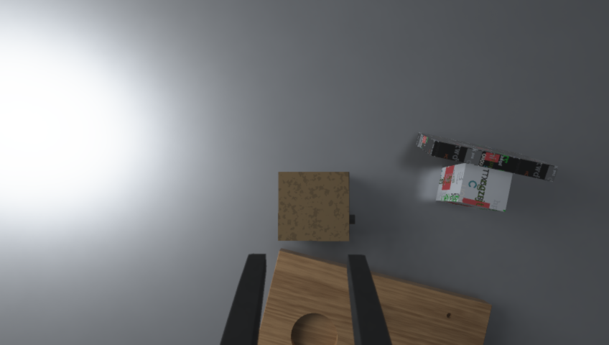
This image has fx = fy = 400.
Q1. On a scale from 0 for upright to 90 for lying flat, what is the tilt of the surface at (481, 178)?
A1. 90°

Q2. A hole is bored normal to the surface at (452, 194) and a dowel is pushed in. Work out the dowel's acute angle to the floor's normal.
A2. 90°

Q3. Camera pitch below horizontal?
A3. 86°

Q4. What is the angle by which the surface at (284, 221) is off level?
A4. 0°

